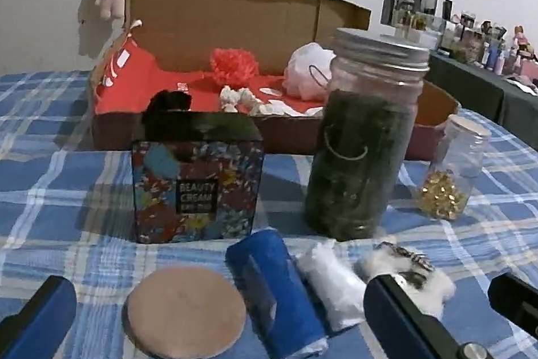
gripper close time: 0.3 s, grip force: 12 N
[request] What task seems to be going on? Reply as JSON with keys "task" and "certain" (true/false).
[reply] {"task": "picking up or sorting small items on a cloth-covered surface", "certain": false}
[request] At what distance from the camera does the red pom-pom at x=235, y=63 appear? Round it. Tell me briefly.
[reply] 41 centimetres, roughly.
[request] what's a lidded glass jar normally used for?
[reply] Storing small items or food
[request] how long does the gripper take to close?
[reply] 0.3 s
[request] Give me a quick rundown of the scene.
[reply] Assorted small items are laid out on a plaid cloth, with an open cardboard box behind them and dark gripper fingers at the bottom edge. The items include jars, a printed box, wrapped bundles and a flat round disc. A dark surface in the background is cluttered with bottles and other small things.
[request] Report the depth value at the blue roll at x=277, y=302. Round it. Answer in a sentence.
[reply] I'd say 15 centimetres.
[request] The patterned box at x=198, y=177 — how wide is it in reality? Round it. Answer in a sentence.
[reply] I'd put it at 7 centimetres.
